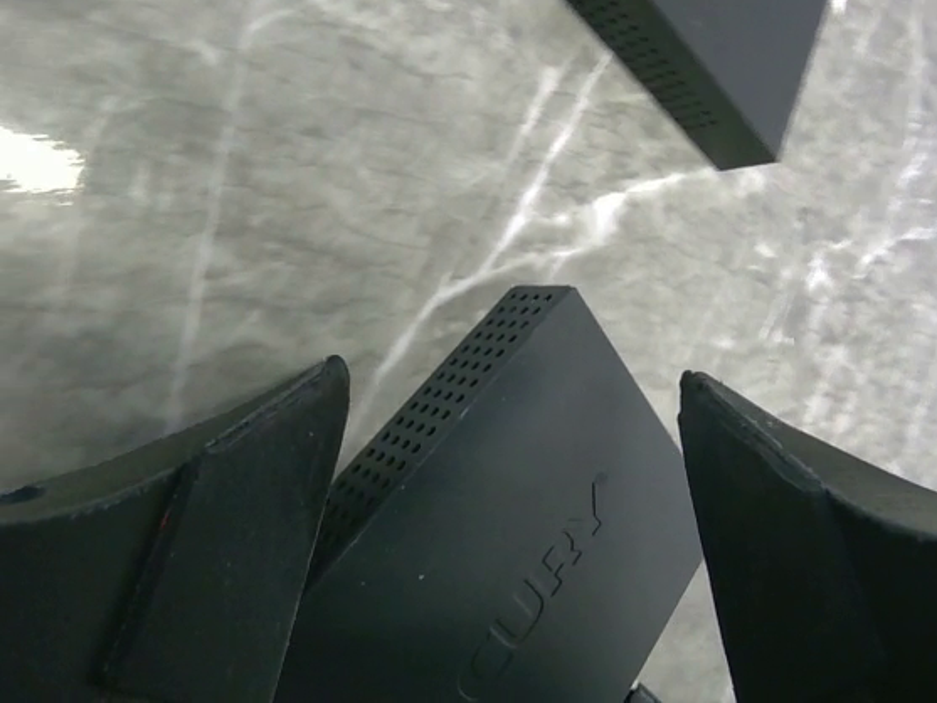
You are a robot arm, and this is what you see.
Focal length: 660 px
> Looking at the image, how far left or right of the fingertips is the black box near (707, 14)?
Should be 2.2 inches right.
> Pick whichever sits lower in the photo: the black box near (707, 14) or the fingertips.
In the photo, the fingertips appear lower than the black box near (707, 14).
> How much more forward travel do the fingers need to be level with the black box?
Approximately 4.4 inches.
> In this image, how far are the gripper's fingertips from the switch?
The switch is 1.4 inches away.
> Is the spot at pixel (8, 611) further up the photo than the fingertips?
No.
